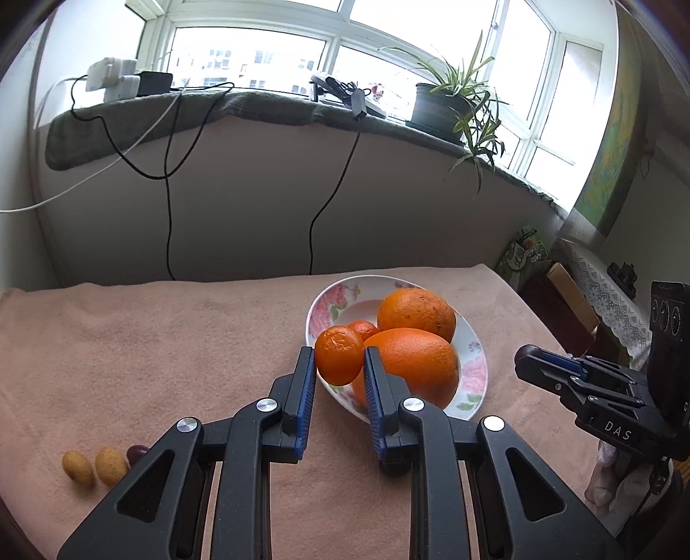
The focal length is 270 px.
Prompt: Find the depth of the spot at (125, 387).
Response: 147 millimetres.

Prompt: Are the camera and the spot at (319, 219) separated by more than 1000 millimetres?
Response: No.

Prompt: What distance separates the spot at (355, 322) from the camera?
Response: 220 millimetres.

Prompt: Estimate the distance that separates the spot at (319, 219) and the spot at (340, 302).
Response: 210 millimetres.

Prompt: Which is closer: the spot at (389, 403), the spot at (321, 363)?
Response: The spot at (389, 403).

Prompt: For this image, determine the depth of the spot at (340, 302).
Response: 258 millimetres.

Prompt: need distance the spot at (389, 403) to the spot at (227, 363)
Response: 164 millimetres.

